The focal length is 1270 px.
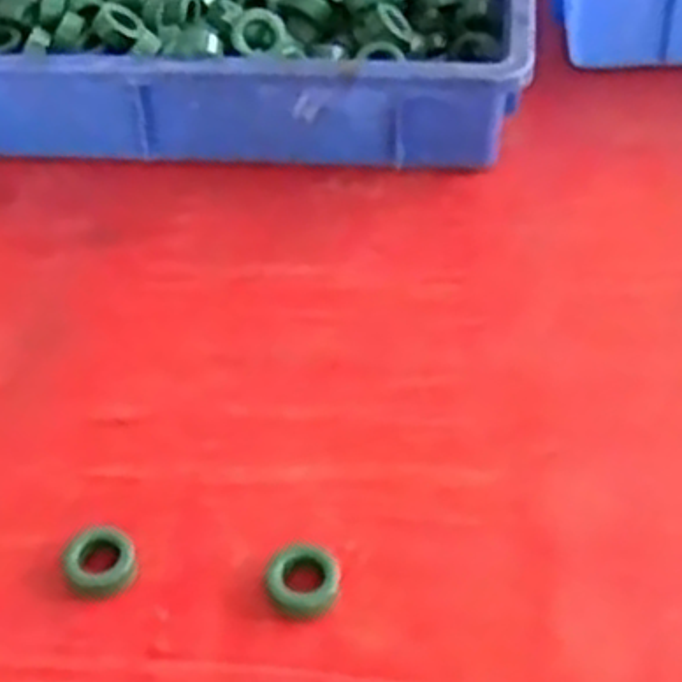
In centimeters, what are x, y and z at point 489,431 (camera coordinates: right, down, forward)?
(7.0, 4.3, 60.7)

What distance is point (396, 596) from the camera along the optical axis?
54.4 centimetres

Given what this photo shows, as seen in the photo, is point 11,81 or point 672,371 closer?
point 672,371

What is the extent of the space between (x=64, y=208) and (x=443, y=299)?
229 millimetres

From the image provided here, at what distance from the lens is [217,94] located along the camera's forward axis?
0.715m

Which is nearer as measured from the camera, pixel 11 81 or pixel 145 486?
pixel 145 486

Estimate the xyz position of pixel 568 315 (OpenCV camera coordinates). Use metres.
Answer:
(0.116, -0.013, 0.653)

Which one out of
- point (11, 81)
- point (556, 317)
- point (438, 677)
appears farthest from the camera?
point (11, 81)

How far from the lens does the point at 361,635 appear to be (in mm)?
532

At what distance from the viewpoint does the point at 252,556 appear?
0.562m

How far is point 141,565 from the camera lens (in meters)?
0.557

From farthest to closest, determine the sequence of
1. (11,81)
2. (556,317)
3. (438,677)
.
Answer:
(11,81), (556,317), (438,677)

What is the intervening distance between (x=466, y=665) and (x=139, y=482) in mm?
173

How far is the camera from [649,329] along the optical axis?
2.108 feet

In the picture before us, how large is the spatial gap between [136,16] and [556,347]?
317 millimetres

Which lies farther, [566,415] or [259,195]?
[259,195]

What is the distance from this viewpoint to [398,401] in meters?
0.624

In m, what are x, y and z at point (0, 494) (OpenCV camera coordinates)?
(-0.159, 0.072, 0.591)

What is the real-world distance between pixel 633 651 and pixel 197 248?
12.49 inches

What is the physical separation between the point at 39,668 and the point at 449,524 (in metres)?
0.187

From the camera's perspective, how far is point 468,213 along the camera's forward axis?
2.323 feet

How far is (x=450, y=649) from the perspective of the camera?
528 mm

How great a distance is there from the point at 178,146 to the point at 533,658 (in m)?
0.370
